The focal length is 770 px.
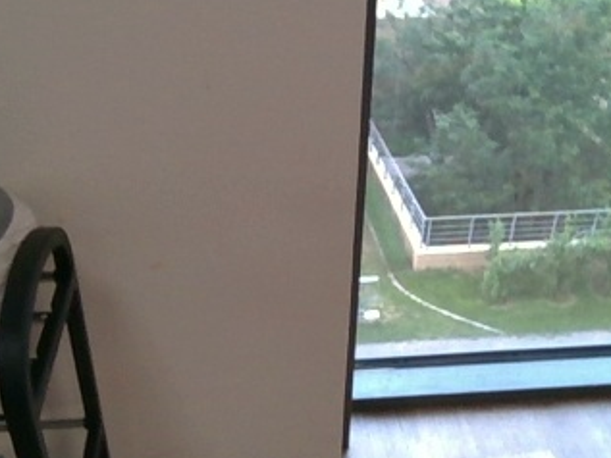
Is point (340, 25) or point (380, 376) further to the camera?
point (380, 376)

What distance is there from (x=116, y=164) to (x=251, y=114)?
109 millimetres

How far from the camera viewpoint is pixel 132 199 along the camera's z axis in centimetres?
60.1

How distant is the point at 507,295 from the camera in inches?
45.85

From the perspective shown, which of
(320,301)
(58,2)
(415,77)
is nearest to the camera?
(58,2)

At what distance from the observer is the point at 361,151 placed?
61.8cm

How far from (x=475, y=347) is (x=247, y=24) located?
0.78m

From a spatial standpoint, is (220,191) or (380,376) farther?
(380,376)

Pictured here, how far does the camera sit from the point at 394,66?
3.103ft

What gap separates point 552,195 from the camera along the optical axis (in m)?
1.09

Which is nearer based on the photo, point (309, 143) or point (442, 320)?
point (309, 143)

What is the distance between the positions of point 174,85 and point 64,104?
0.08m

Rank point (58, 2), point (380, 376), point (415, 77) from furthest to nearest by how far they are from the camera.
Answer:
point (380, 376)
point (415, 77)
point (58, 2)

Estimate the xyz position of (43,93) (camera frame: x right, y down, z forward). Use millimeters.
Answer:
(-188, -97, 554)

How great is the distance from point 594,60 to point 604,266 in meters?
0.33

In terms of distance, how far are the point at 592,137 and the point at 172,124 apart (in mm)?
672

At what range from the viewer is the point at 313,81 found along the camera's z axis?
58.3 centimetres

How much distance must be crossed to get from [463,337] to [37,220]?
770mm

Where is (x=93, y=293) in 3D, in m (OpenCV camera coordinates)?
(-0.177, 0.054, 0.632)

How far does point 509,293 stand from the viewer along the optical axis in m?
1.17

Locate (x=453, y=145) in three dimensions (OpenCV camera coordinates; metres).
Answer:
(0.191, -0.106, 1.020)

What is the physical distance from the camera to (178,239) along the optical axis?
0.62 meters

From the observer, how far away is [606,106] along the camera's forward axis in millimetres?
1029
